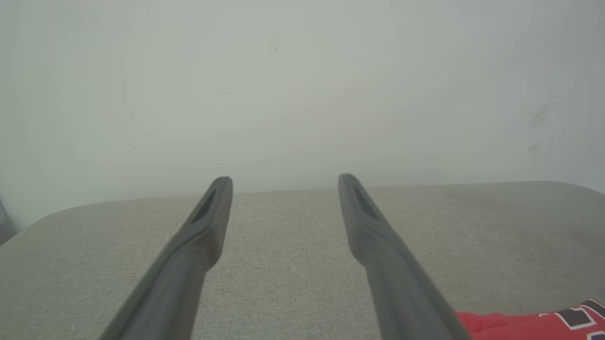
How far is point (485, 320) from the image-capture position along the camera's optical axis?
23.1cm

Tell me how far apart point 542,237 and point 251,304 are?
0.405 meters

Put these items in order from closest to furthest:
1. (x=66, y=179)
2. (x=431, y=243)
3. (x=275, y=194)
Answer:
(x=431, y=243) → (x=275, y=194) → (x=66, y=179)

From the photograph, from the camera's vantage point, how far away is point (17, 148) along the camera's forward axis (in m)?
0.565

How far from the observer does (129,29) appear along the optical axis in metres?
0.505

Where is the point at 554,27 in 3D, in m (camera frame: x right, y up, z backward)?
(0.617, 0.349, -0.625)

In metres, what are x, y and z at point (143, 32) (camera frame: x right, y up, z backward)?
(-0.314, 0.272, -0.512)

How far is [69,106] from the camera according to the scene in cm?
54.7

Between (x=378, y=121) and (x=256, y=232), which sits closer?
(x=256, y=232)

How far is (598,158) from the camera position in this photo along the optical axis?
826 millimetres

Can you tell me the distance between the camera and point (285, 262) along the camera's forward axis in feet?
1.049

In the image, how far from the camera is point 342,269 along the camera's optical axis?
1.022ft

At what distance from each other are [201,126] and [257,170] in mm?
166

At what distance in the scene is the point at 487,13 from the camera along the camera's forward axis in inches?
23.22

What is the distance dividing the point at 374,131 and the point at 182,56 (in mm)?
466

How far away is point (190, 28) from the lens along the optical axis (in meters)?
0.521

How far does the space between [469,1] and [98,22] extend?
0.773 metres

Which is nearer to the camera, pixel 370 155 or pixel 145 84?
pixel 145 84

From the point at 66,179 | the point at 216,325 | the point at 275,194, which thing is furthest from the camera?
the point at 66,179

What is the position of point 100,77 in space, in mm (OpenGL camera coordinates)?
(-417, 191, -533)

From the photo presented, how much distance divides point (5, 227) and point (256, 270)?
74.7cm

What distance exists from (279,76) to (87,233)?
0.445 metres
